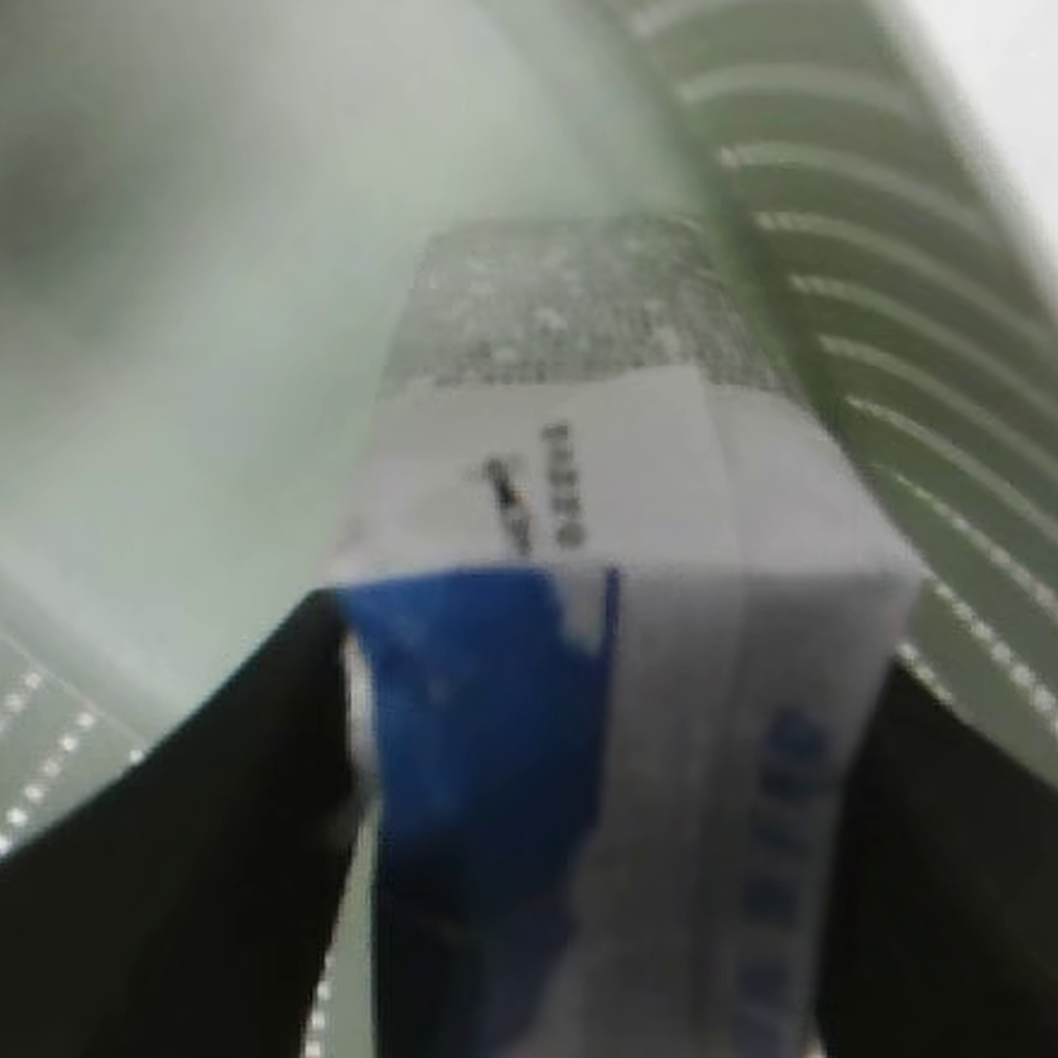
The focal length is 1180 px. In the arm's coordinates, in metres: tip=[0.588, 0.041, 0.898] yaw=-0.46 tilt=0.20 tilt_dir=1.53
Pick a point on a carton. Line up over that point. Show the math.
Carton: at (592, 626)
Where the gripper would land: (561, 684)
Offset right in the picture ≈ 0.005 m
Offset up in the picture ≈ 0.021 m
Picture right, in the arm's axes = (cos(yaw), sin(yaw)) = (cos(-0.46), sin(-0.46)) = (0.896, -0.444)
Picture up, in the arm's axes = (-sin(yaw), cos(yaw)) = (0.444, 0.896)
Move = offset right × picture right + offset up × picture up = 0.005 × (0.896, -0.444) + 0.021 × (0.444, 0.896) = (0.014, 0.017) m
Goal = tip + move = (0.588, 0.041) + (0.014, 0.017) = (0.602, 0.058) m
Length of the move = √(0.014² + 0.017²) = 0.022 m
Lined up before moving (within 0.02 m)? 0.022 ≥ 0.02, so no
